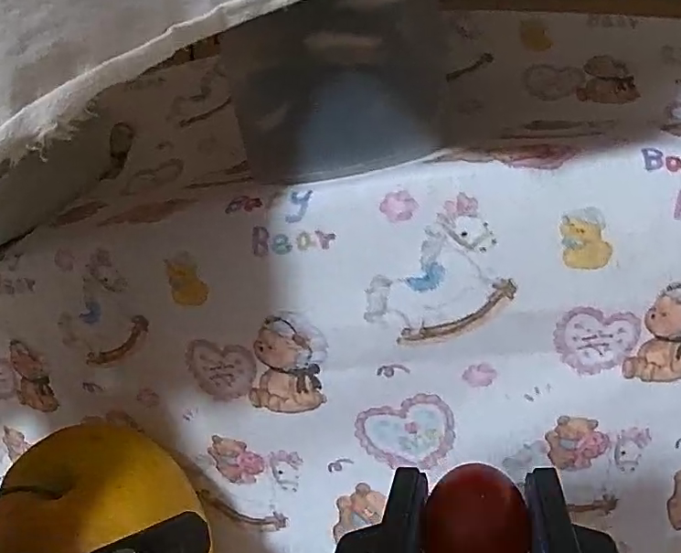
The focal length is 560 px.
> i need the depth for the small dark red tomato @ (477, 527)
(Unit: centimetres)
9.7 cm.
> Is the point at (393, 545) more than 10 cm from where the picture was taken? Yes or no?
No.
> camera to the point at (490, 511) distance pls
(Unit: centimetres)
9.8 cm.
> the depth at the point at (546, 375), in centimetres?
17.6 cm.
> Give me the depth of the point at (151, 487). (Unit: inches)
7.2 in.
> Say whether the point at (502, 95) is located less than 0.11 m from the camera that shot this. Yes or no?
No.
